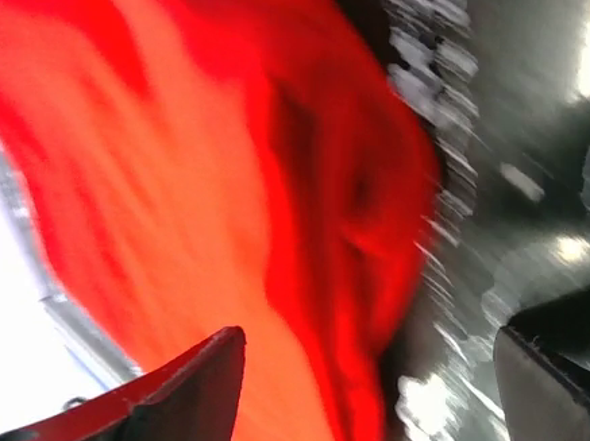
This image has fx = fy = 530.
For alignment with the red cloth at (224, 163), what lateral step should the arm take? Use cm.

left by 4.2 cm

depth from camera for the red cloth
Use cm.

approx. 15.4 cm

